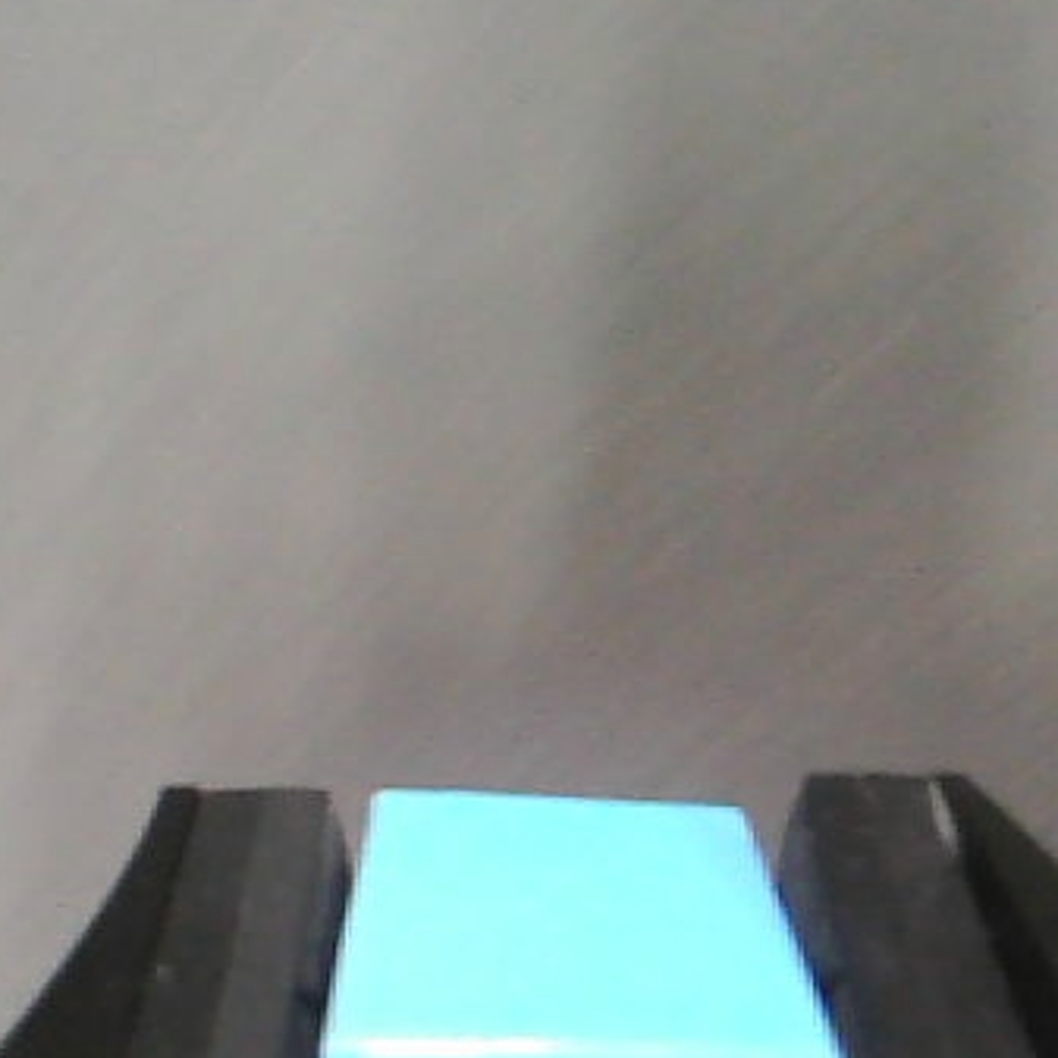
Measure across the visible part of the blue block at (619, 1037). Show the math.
True span ≈ 2.8 cm
Opposite edges: (324, 1037), (836, 1037)
Span in pixels = 836 − 324 = 512 px
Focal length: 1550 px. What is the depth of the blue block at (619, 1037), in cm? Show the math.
Distance from the camera = focal length × true span ÷ span in pixels = 1550 × 2.8 ÷ 512 = 8.5 cm
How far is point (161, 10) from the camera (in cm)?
21.1
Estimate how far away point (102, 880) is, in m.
0.196
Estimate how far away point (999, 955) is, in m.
0.094
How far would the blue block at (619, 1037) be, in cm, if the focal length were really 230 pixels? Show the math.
Distance from the camera = focal length × true span ÷ span in pixels = 230 × 2.8 ÷ 512 = 1.3 cm
